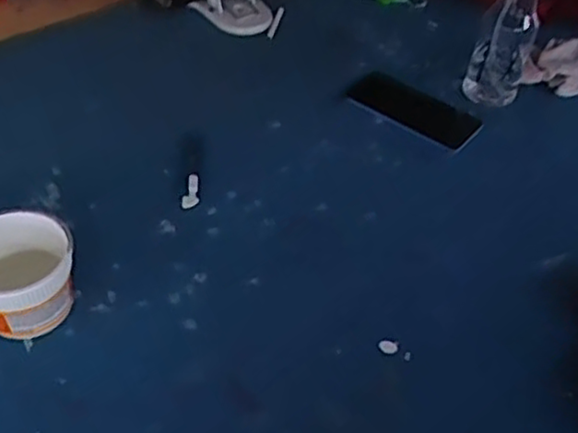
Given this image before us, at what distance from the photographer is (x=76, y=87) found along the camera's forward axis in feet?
2.845

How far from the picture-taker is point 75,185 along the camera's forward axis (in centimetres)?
73.5

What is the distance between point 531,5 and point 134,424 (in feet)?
2.050

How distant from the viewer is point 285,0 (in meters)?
1.020

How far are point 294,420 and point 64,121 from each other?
1.532ft

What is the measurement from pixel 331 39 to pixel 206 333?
0.533 m

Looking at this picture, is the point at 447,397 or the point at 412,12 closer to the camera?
the point at 447,397

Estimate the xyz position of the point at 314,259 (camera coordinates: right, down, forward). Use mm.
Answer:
(26, 43, 685)

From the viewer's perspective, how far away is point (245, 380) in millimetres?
582

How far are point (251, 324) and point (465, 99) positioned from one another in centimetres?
44.1

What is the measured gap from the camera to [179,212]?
716 mm

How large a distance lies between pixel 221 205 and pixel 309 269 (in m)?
0.124

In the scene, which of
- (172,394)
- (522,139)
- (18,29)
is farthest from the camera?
(18,29)

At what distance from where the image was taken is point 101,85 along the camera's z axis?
2.886ft

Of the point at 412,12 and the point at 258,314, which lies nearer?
the point at 258,314

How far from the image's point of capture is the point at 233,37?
971 mm

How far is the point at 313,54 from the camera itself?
95.6 centimetres

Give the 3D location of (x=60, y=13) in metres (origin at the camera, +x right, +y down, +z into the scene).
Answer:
(-0.339, -0.301, 1.024)

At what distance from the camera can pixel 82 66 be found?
89.9 centimetres

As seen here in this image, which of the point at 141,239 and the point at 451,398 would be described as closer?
the point at 451,398

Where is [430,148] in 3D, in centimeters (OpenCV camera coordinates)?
(17.1, -8.2, 83.2)

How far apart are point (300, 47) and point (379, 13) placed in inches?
6.04

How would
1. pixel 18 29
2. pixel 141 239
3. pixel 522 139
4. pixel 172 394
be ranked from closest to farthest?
pixel 172 394, pixel 141 239, pixel 522 139, pixel 18 29
